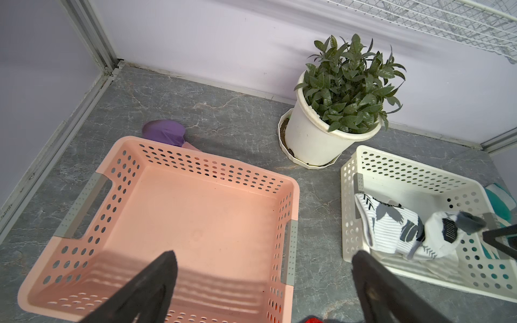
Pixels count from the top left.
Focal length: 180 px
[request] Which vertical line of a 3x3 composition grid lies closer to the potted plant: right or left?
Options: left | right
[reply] right
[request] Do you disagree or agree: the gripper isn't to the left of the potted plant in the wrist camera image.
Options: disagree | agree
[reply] disagree
